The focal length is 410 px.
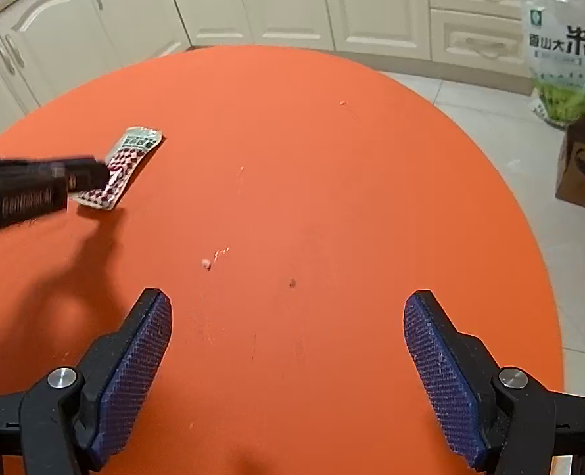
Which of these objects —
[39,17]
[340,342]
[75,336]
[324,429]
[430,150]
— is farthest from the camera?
[39,17]

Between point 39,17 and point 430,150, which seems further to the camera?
point 39,17

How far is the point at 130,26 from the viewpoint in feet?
5.087

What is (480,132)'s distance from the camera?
1.253 m

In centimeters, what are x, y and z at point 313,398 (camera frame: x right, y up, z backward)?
(0.9, -6.5, -15.5)

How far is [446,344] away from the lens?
0.319 feet

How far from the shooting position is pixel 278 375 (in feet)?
0.538

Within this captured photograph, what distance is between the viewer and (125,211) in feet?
0.803

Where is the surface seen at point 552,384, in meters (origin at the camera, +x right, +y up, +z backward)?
(0.106, -0.063, -0.134)

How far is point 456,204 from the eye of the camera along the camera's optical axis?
0.650 ft

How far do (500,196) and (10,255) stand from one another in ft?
1.050

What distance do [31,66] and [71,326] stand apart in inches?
59.60

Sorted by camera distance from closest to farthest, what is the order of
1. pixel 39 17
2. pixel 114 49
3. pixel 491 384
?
1. pixel 491 384
2. pixel 39 17
3. pixel 114 49

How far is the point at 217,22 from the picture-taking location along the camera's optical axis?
172.3cm

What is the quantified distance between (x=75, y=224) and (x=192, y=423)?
16.4 centimetres

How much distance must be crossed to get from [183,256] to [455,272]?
0.138 metres

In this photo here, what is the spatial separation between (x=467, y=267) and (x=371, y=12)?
149.1 cm

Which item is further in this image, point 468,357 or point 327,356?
point 327,356

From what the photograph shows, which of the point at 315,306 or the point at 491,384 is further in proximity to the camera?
the point at 315,306

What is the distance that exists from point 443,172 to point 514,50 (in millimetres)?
1366

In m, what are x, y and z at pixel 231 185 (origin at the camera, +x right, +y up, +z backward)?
(-0.037, 0.031, -0.239)

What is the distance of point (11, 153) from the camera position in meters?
0.344

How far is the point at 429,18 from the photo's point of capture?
1.272 m
